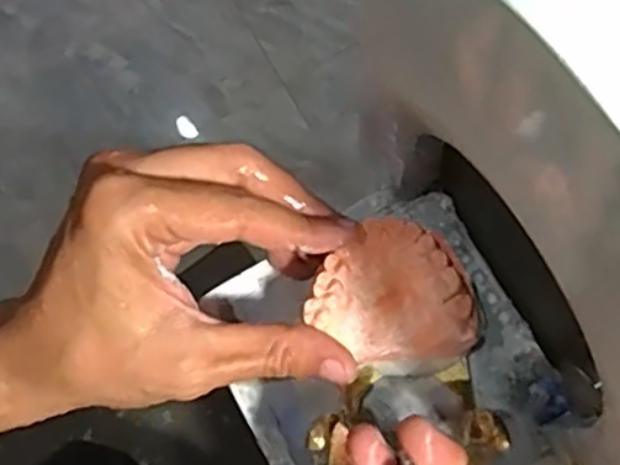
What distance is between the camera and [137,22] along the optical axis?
158.1 cm

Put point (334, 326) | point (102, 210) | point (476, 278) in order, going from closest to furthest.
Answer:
point (102, 210) < point (334, 326) < point (476, 278)

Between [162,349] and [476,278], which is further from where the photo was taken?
[476,278]

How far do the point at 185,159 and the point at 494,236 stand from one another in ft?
0.447

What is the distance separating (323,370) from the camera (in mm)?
285

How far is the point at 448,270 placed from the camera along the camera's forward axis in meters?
0.292

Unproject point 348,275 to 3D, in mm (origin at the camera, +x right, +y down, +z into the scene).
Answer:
(15, 17, 300)

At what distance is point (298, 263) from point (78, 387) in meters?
0.095

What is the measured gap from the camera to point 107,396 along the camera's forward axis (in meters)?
0.285

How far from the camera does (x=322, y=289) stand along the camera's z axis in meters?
0.294

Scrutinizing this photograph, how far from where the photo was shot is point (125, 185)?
266 mm

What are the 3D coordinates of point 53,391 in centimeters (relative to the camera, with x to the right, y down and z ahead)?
(-9.1, 5.7, 28.8)

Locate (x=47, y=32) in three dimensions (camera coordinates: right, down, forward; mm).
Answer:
(-532, -407, 1580)

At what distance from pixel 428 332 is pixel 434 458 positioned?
0.052 metres

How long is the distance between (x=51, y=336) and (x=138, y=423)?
3.832 ft

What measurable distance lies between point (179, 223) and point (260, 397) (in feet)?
0.290

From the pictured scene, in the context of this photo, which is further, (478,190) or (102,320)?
(478,190)

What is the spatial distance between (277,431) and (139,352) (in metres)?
0.072

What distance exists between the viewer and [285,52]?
154.7cm

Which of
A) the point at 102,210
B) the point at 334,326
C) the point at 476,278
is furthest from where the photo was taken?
the point at 476,278

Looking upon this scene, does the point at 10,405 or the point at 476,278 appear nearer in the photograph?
the point at 10,405

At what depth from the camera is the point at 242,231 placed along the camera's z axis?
0.278 m

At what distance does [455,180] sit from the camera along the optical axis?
1.091 ft
